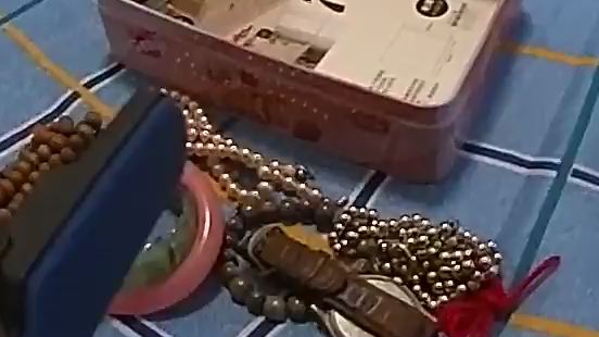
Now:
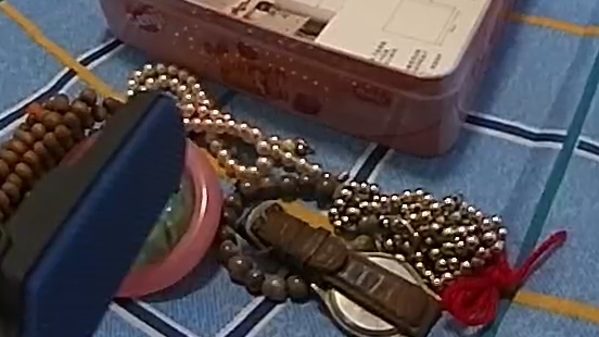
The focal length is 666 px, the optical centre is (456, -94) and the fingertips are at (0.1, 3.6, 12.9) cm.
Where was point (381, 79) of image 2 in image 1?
[379, 108]
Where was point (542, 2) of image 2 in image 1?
[537, 33]
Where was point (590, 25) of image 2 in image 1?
[585, 56]
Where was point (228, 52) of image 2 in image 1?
[229, 79]
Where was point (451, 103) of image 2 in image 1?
[448, 132]
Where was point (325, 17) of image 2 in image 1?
[324, 46]
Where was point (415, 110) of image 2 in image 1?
[412, 138]
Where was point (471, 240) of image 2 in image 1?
[467, 264]
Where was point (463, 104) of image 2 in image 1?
[460, 133]
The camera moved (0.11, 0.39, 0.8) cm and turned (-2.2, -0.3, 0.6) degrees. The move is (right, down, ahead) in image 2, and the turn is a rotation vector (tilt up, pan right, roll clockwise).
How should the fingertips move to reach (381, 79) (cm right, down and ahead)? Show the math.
Same point in image 1: (379, 108)
Lens distortion: small
Without the rotation = (379, 108) rotated by (2.2, 0.3, -0.6) degrees = (385, 81)
Shift in x = 385 - 381 = 4 px, too small to triangulate
Depth ≈ 25.8 cm
Right of the camera ≈ -3.0 cm
Down from the camera ≈ 6.9 cm
From the fingertips = (right, down, depth) - fingertips = (-3.0, 6.9, 25.8) - (0.1, 3.6, 12.9) = (-3.1, 3.3, 12.9) cm
Between the fingers? no
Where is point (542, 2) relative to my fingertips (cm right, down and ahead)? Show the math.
Same point in image 1: (537, 33)
Lens distortion: small
Without the rotation = (537, 33) rotated by (2.2, 0.3, -0.6) degrees = (541, 6)
Shift in y = 6 - 2 = 4 px, too small to triangulate
Depth ≈ 36.6 cm
Right of the camera = (x - centre x) · depth / focal length = (542 - 456) · 36.6 / 666 = 4.7 cm
Down from the camera = (y - centre y) · depth / focal length = (2 - (-94)) · 36.6 / 666 = 5.3 cm
From the fingertips = (right, down, depth) - fingertips = (4.7, 5.3, 36.6) - (0.1, 3.6, 12.9) = (4.6, 1.7, 23.7) cm
Between the fingers? no
